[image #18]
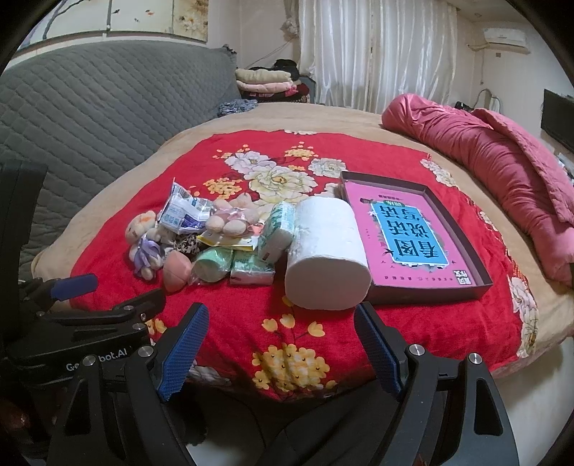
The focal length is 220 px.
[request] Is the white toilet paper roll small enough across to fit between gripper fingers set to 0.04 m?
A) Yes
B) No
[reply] B) No
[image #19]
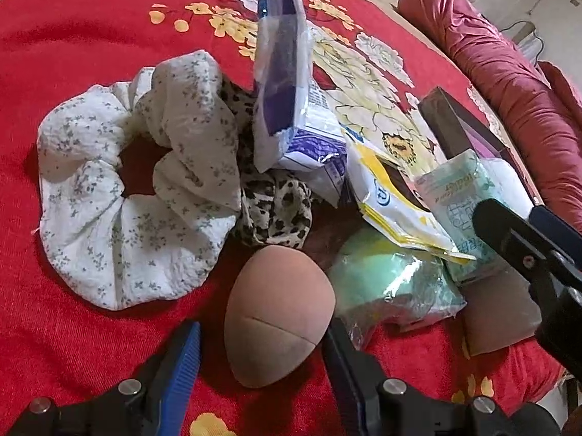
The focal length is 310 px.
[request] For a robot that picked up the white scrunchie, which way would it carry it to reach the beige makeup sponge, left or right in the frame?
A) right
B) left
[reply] A) right
